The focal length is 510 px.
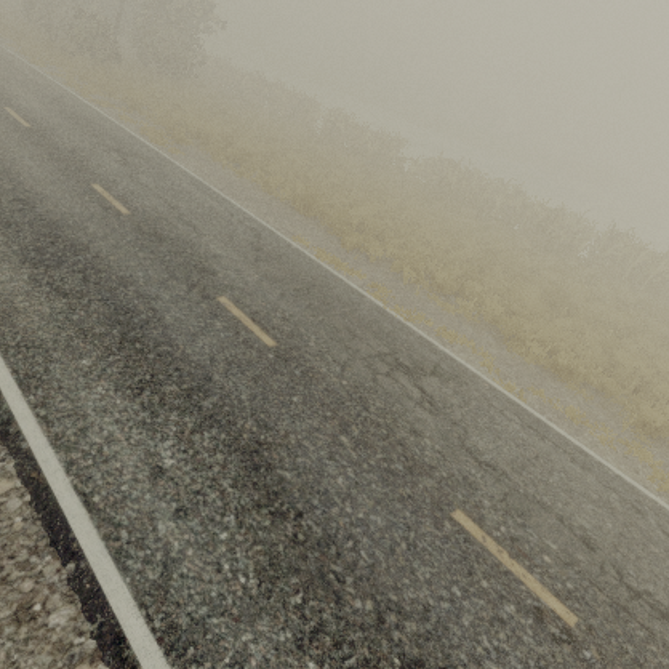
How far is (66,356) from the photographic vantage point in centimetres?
646

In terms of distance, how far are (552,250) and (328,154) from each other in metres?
10.5

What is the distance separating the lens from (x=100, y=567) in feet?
15.0

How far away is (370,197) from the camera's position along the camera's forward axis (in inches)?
715

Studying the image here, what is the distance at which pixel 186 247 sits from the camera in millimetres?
10047

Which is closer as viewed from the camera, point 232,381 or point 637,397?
point 232,381

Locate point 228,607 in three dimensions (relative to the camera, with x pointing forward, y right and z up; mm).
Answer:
(4677, -943, -2330)

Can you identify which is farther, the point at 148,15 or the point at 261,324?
the point at 148,15

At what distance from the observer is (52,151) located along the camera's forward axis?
475 inches

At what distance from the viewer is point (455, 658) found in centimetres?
501

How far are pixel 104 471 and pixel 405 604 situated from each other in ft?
10.7

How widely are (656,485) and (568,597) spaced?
161 inches

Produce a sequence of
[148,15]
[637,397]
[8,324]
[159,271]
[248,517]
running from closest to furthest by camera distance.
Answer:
[248,517] < [8,324] < [159,271] < [637,397] < [148,15]

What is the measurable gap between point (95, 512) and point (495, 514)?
4614 mm

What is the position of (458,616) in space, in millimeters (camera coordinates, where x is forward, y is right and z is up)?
(5360, 1164, -2669)

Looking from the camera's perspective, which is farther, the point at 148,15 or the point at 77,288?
the point at 148,15

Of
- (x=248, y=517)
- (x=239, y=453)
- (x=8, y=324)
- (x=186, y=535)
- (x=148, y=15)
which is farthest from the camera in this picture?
(x=148, y=15)

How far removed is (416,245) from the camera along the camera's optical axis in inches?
599

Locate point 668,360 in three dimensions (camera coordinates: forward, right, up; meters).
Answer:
(13.64, 8.32, -0.56)

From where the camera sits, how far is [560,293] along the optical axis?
53.4ft

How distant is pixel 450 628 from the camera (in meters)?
5.23

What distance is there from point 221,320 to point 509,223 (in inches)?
706
